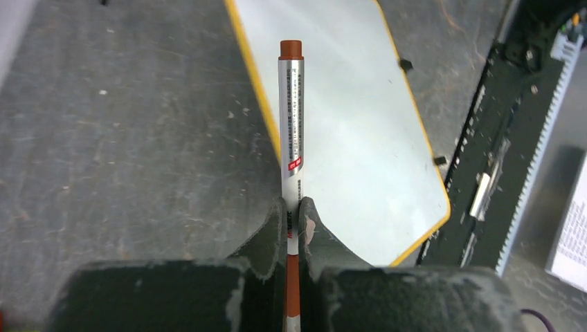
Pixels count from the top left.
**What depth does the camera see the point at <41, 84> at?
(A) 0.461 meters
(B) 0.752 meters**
A

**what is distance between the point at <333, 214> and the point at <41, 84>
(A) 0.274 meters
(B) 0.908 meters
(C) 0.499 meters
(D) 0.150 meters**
C

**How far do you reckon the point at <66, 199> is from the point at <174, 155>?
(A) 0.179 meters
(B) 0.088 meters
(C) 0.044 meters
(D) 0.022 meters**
A

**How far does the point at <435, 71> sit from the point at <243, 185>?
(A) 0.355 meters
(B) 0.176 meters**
A

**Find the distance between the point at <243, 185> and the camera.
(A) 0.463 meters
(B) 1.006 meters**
A

